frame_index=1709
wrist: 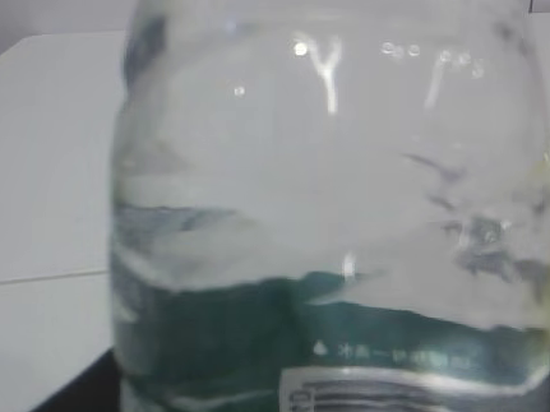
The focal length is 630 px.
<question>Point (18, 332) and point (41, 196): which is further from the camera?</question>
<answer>point (41, 196)</answer>
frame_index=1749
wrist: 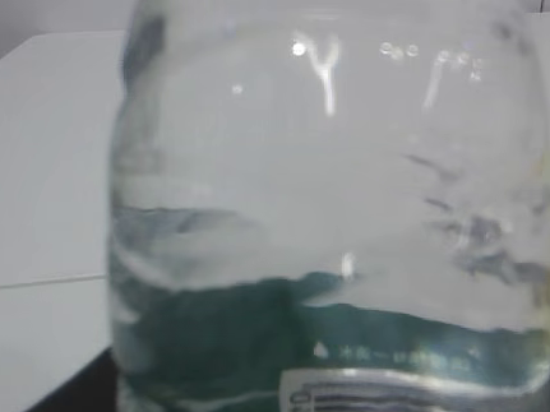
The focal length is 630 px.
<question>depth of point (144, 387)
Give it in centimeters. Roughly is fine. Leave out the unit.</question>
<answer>9</answer>
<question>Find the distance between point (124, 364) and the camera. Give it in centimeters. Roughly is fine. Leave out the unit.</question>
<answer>9</answer>
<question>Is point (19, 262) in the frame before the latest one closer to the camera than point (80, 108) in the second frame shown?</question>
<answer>Yes</answer>
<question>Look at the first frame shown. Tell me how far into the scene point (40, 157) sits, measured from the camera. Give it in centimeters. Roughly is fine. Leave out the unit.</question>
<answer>34</answer>
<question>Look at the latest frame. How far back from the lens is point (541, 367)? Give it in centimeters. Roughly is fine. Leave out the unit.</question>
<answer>9</answer>
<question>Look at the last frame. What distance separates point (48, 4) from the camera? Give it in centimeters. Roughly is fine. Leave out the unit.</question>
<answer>79</answer>
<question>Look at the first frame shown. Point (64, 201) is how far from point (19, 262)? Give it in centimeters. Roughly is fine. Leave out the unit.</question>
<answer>5</answer>
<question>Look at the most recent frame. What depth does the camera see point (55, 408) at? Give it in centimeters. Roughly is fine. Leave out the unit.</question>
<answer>8</answer>
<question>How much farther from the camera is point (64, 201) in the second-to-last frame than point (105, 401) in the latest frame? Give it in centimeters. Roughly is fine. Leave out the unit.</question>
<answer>21</answer>
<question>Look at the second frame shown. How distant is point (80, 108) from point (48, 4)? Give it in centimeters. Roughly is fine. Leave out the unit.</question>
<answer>46</answer>
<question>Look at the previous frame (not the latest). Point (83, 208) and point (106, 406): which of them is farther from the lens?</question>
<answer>point (83, 208)</answer>
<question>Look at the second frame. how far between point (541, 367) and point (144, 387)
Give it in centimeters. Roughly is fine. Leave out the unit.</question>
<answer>5</answer>
